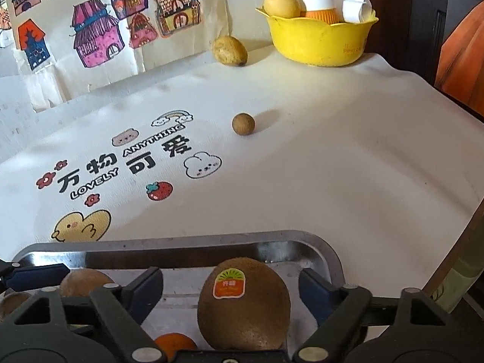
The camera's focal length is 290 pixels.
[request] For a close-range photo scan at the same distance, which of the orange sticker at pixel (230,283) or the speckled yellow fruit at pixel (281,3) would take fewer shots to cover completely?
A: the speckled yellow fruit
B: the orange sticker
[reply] B
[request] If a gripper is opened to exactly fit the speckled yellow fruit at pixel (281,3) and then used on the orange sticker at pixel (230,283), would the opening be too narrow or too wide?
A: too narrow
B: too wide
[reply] B
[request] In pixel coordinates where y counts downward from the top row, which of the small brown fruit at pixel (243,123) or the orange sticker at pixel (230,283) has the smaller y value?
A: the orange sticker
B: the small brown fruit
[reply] B
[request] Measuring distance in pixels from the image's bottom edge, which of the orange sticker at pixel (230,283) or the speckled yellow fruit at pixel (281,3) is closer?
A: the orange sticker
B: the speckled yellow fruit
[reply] A
